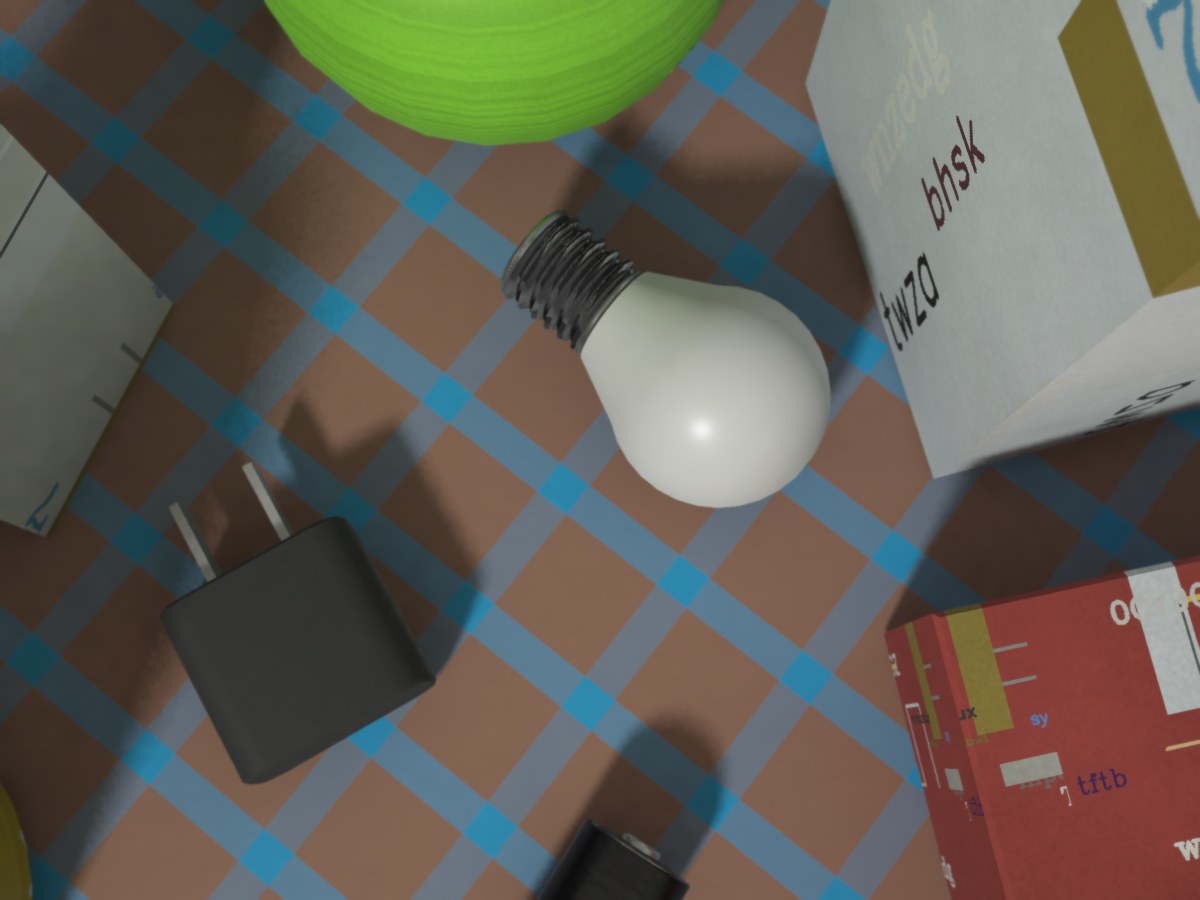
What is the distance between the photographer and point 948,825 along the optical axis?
0.690 feet

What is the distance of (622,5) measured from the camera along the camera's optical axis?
0.635ft

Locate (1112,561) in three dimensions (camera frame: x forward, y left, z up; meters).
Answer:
(0.230, -0.083, -0.018)

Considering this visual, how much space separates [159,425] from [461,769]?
0.247 feet

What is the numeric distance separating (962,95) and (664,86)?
0.082 meters

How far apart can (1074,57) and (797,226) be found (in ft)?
0.329

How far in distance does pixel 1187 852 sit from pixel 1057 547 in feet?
0.189

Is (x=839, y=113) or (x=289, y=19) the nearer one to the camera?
(x=289, y=19)

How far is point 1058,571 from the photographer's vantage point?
230mm

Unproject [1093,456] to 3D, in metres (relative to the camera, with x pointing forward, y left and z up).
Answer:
(0.234, -0.081, -0.001)

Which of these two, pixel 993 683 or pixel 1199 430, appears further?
pixel 1199 430

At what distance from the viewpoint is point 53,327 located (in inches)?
7.95

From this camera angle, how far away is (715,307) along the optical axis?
0.207 meters

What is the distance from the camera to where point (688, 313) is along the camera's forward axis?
0.681 ft

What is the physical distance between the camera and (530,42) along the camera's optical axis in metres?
0.193

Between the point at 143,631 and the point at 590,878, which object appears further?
the point at 143,631

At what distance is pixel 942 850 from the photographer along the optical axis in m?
0.218

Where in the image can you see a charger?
(292, 642)
